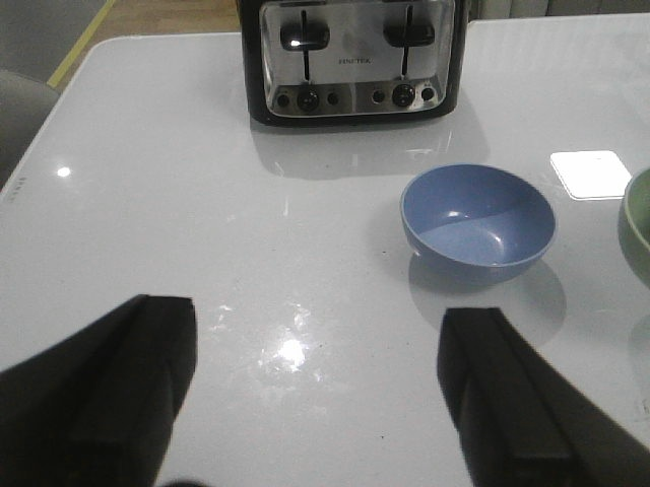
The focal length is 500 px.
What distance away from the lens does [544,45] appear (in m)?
0.79

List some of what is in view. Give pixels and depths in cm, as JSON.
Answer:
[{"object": "blue bowl", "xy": [477, 217], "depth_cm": 50.2}]

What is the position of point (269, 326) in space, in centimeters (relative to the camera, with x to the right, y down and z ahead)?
(-4.9, 9.2, 43.3)

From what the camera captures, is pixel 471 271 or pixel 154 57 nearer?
pixel 471 271

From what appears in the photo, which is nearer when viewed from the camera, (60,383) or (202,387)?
(60,383)

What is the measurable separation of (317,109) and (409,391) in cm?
35.9

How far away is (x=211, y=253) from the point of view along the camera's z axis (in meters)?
0.50

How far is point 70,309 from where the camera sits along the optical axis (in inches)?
17.87

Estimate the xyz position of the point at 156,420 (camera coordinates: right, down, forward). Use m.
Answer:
(-0.028, 0.034, 0.084)

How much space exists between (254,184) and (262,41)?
160mm

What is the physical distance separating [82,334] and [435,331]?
1.211 ft

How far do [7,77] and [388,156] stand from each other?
54.2cm

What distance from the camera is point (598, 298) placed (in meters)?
0.44

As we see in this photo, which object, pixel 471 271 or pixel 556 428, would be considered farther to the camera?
pixel 471 271

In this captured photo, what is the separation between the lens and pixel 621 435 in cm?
7.2

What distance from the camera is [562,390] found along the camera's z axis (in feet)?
0.27

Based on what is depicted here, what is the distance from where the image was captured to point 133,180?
0.59m

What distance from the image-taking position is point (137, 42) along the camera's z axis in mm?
852
